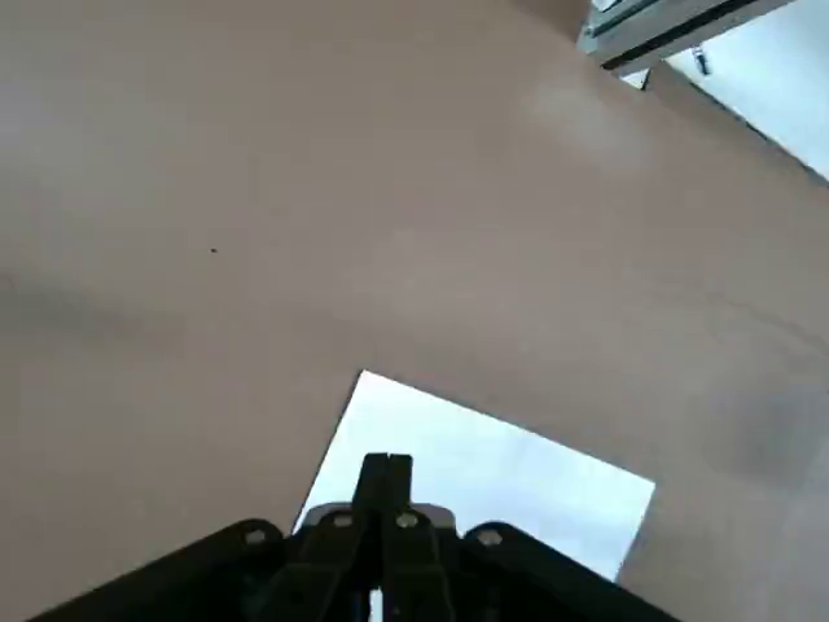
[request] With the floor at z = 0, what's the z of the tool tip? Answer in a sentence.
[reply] To bring its tips level with the floor, the hand must descend 22.0 cm.
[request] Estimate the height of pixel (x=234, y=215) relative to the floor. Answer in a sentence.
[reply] Measured up from the floor, pixel (x=234, y=215) is at 0.0 cm.
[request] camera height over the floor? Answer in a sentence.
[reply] The lens's height over the floor is 36.4 cm.
